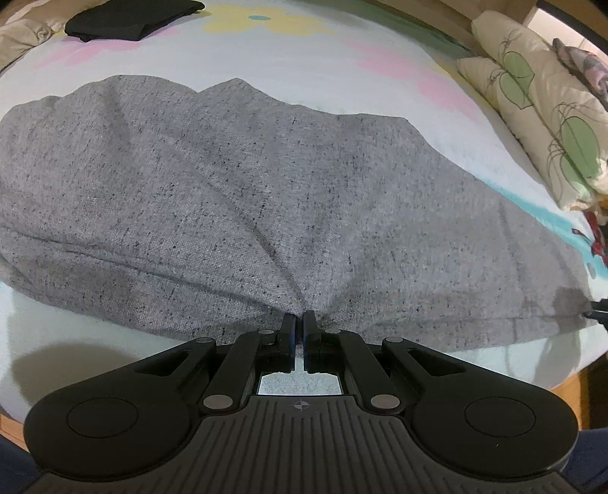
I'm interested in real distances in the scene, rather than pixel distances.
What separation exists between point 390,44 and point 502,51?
313 millimetres

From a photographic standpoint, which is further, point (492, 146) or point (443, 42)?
point (443, 42)

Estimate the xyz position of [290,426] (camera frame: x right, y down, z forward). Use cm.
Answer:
(-0.4, 3.6, 5.4)

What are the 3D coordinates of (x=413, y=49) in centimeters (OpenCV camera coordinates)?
(28.2, -56.5, 58.8)

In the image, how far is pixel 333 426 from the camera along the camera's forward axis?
54 mm

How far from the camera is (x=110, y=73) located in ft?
0.783

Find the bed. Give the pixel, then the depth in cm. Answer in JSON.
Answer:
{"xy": [323, 57], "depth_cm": 37.6}

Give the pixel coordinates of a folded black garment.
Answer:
(129, 16)

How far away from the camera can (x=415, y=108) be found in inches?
14.71

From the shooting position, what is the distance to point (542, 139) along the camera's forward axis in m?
0.437

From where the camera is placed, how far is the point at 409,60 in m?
0.507

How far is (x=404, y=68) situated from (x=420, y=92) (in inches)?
4.08

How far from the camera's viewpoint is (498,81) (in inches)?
20.17

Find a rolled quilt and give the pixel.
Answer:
[543,102]

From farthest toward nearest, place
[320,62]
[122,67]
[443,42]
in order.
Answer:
[443,42]
[320,62]
[122,67]

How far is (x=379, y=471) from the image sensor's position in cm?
4.1

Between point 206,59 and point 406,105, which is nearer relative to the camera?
point 206,59

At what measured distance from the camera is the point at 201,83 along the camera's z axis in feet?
0.868

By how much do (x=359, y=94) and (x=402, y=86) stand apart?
0.131 metres

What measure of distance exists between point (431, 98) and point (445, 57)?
1.686 ft
